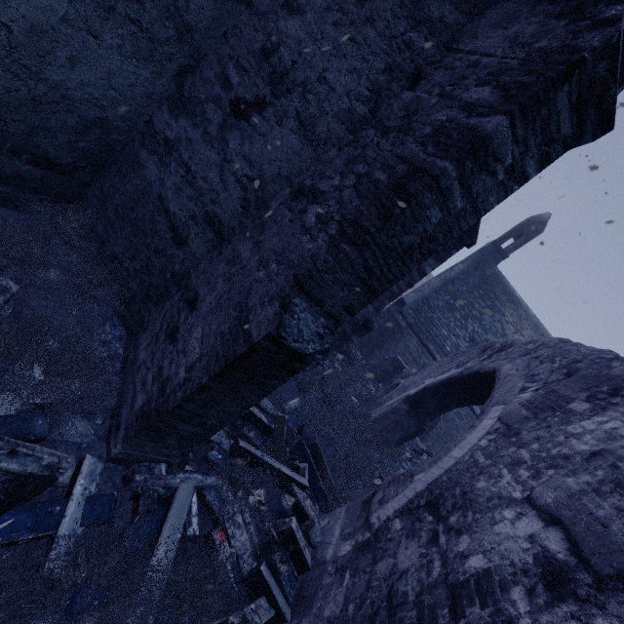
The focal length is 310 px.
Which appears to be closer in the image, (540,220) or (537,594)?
(537,594)

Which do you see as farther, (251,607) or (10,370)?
(251,607)

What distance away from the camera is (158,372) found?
3.08 m

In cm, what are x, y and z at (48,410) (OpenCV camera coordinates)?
(-212, 80, 251)

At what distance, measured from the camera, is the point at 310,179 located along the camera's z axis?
3.23 metres

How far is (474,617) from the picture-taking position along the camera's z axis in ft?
6.27

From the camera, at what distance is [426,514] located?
322 cm

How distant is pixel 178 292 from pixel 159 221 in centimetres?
97

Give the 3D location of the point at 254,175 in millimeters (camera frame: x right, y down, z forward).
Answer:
(-646, -1540, 3533)

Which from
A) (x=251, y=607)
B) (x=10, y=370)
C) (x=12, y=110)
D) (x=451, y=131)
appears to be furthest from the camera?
(x=12, y=110)

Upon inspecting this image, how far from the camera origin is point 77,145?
3.61 meters

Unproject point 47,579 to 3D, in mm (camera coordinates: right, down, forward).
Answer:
(-1590, 1608, 1874)

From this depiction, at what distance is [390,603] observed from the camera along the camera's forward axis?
2.44 m

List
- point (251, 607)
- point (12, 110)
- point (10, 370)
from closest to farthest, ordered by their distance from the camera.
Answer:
point (10, 370) < point (251, 607) < point (12, 110)

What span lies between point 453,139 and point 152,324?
357cm

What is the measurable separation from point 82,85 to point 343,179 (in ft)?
9.27

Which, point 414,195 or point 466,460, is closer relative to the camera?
point 414,195

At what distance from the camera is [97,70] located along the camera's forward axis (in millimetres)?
3123

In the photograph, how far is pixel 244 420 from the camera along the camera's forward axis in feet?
15.0

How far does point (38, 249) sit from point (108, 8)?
236 centimetres

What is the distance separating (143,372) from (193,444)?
2.97 feet

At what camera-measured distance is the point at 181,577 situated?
102 inches

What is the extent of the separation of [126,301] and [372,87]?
383cm
